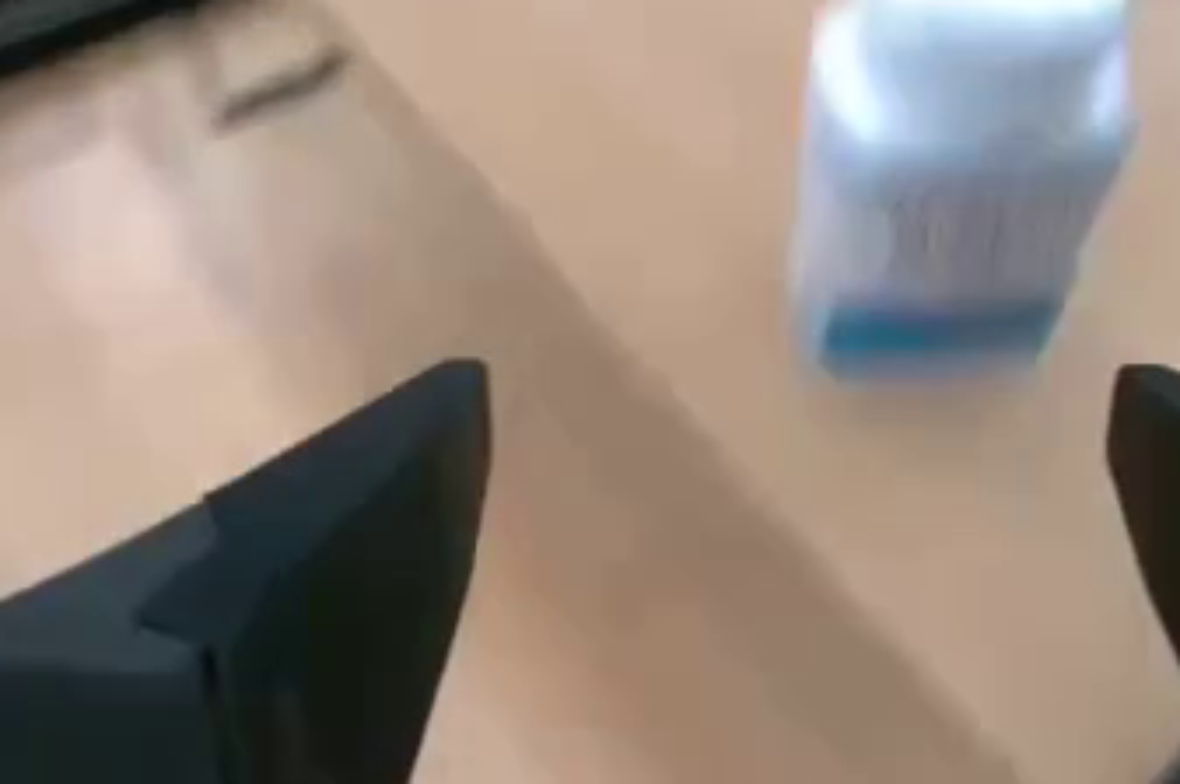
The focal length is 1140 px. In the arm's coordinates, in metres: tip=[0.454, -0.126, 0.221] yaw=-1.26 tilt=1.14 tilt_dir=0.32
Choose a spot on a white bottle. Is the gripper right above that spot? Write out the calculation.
White bottle: pixel (968, 61)
Going straight down, the gripper lands at: (774, 753)
Error right in the image ≈ 0.029 m
Error up in the image ≈ 0.073 m
Image right, in the arm's axes = (cos(yaw), sin(yaw)) = (cos(-1.26), sin(-1.26)) = (0.306, -0.952)
Image up, in the arm's axes = (-sin(yaw), cos(yaw)) = (0.952, 0.306)
Move = error right * image right + error up * image up = 0.029 * (0.306, -0.952) + 0.073 * (0.952, 0.306) = (0.078, -0.005) m
Goal = tip + move = (0.454, -0.126) + (0.078, -0.005) = (0.532, -0.131) m
Distance to move = sqrt(0.078^2 + (-0.005)^2) = 0.078 m
Lined up (within 0.02 m)? 0.078 >= 0.02, so no
